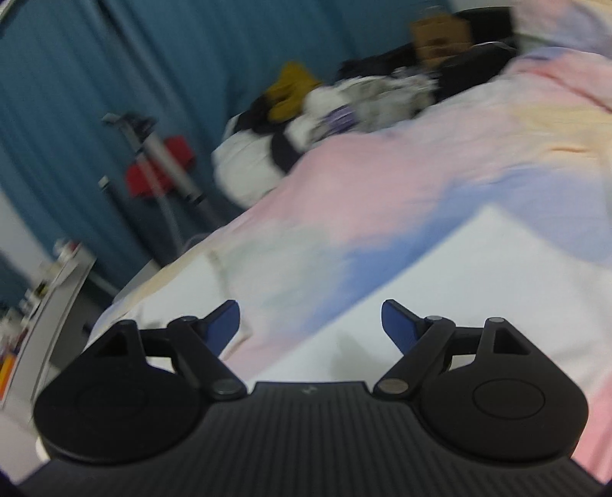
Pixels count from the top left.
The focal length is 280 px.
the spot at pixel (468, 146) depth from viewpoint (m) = 0.38
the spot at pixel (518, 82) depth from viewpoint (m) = 0.44
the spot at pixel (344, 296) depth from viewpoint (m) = 0.33
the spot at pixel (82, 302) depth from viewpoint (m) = 1.51
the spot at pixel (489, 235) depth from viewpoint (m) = 0.29
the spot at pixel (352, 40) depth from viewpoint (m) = 1.12
